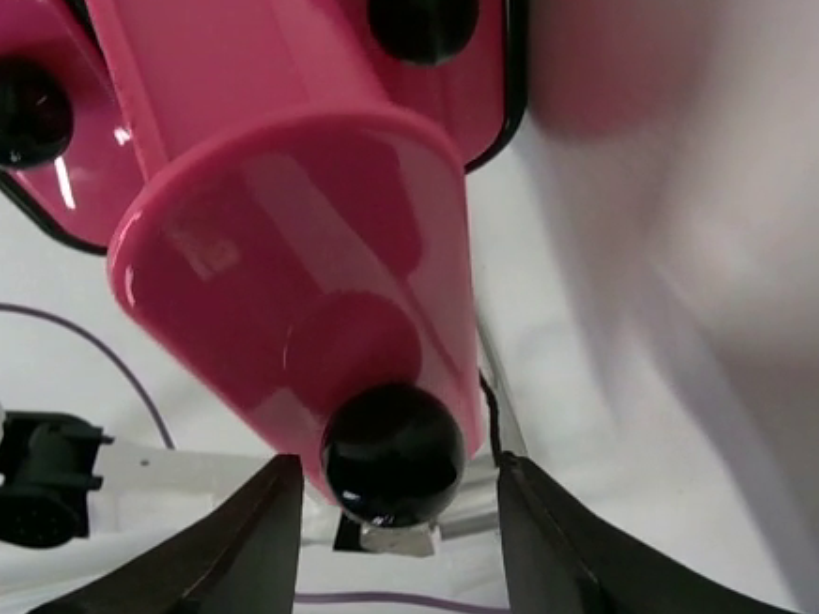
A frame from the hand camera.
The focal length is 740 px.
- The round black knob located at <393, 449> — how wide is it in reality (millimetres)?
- It measures about 29 mm.
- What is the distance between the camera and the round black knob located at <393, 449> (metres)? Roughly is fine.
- Depth: 0.14 m.
